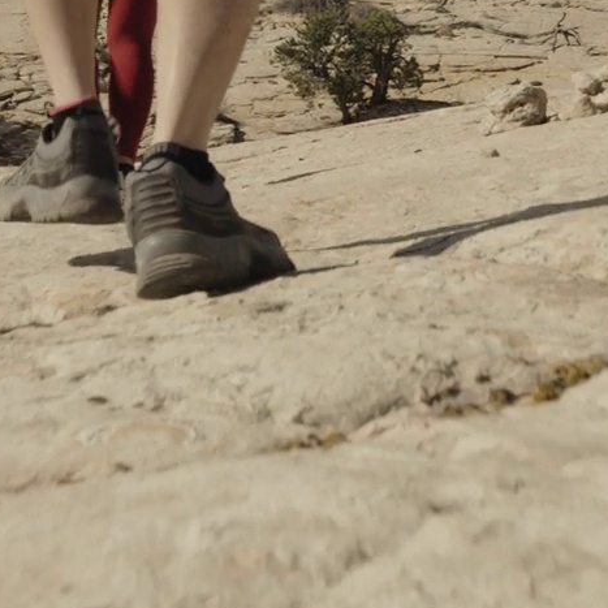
- camera range to the hiking shoe at column 194, row 234: 1.4 m
- camera range to the point at column 185, row 124: 1.4 m
- camera range to the point at column 220, row 276: 1.4 m
- camera range to the point at column 163, row 231: 1.4 m
